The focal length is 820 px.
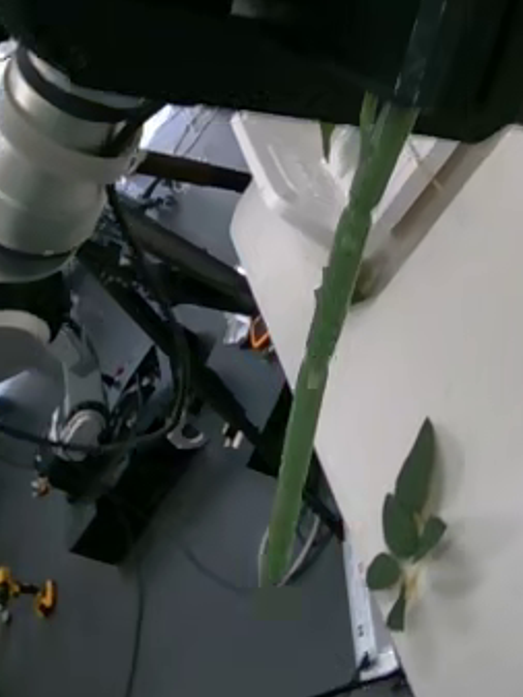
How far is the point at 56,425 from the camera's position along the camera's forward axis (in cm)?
296.5

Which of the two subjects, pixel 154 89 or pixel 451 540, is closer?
pixel 154 89

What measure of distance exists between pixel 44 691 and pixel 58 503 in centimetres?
83.1

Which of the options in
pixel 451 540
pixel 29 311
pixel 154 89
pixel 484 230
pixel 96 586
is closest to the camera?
pixel 154 89

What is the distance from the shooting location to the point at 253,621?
206.2 cm

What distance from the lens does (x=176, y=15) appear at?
15.2 cm

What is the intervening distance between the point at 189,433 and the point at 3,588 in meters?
1.39

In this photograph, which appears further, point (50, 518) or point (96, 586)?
point (50, 518)

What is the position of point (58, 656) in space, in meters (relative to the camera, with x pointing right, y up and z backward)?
(-0.683, -1.029, -2.948)

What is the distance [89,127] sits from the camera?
355 millimetres

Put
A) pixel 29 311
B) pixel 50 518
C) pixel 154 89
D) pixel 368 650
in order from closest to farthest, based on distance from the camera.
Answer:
1. pixel 154 89
2. pixel 29 311
3. pixel 368 650
4. pixel 50 518

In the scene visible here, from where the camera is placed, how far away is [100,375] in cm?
305.4

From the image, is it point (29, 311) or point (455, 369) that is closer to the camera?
point (29, 311)

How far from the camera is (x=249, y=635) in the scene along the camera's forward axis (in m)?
2.06

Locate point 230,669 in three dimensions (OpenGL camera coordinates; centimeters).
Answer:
(-7.2, -75.7, -207.6)

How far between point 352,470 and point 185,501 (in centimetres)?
200.4

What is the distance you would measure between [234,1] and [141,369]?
2.77 meters

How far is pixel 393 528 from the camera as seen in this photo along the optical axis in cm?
60.1

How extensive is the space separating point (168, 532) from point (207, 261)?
1.61 metres

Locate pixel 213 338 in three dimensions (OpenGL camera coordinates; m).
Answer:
(-0.139, 0.036, -2.434)

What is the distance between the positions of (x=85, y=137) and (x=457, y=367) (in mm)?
357

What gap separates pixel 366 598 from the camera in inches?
65.85

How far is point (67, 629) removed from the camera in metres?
2.99
